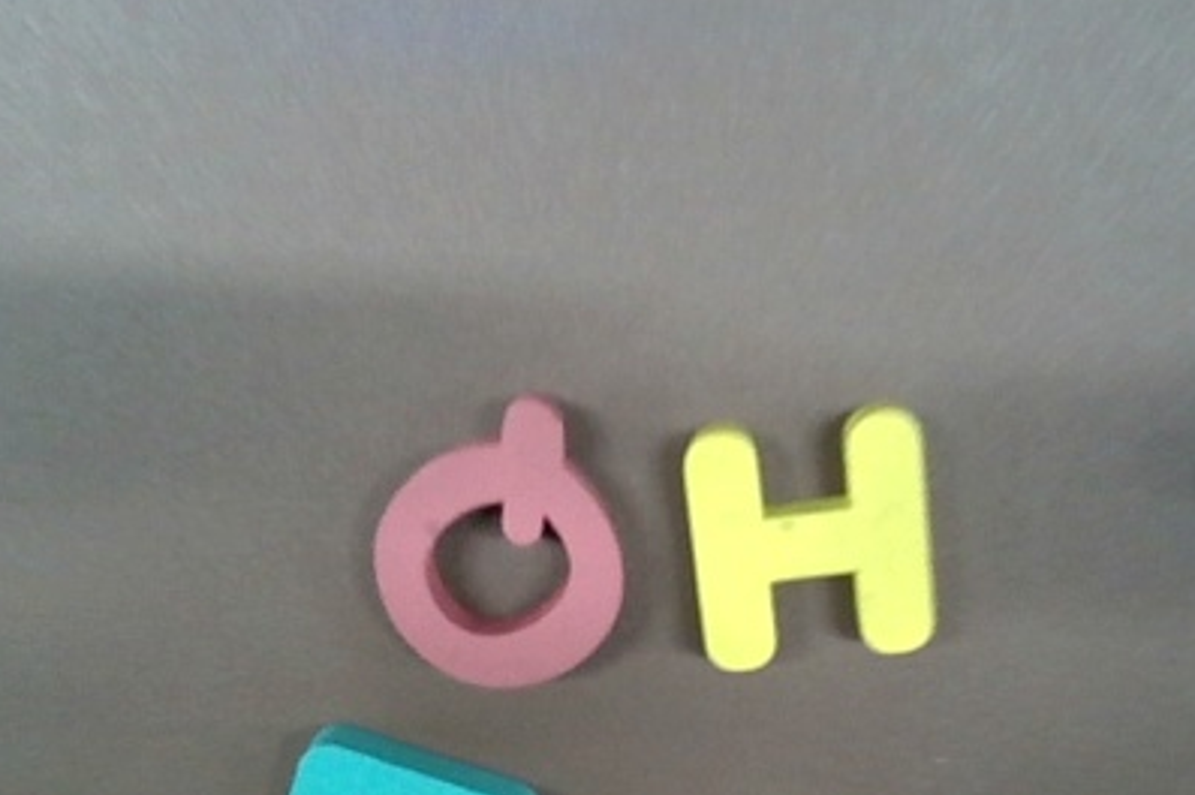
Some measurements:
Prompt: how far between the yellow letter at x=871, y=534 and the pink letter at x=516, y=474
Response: Approximately 4.4 centimeters

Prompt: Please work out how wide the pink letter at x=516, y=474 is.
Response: Approximately 3.1 centimeters

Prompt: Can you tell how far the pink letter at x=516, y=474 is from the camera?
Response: Approximately 14.5 centimeters

